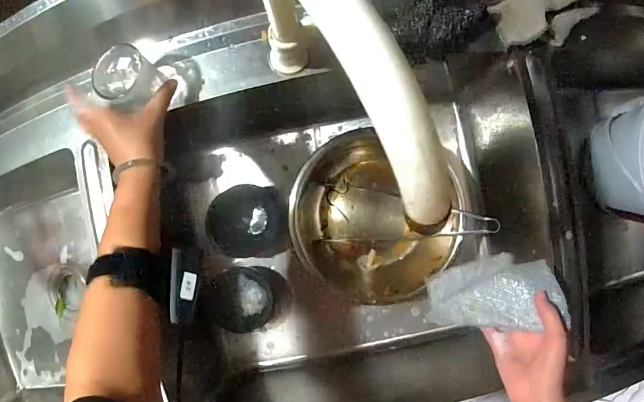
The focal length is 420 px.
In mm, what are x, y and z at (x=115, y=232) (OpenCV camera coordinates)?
(-182, 24, 334)

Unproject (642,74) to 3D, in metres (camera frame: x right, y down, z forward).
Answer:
(0.568, -0.251, 0.557)

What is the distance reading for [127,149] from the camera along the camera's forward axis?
0.368 meters

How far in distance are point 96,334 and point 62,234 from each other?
1.849 feet

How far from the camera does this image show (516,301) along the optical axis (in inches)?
15.66

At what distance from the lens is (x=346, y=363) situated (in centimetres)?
69.6

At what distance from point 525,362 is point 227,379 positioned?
0.493 m

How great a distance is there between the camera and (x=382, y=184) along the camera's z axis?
713 millimetres

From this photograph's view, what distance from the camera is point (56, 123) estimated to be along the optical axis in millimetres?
467

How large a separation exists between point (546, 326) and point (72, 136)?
0.591 meters

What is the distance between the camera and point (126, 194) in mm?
349

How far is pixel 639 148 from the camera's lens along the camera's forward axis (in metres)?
0.494

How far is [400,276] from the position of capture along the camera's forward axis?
0.637m

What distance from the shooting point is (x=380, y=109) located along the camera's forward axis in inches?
5.71

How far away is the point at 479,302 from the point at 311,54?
1.089ft

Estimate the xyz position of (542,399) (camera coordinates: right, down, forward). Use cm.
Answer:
(22.0, 19.2, 33.5)
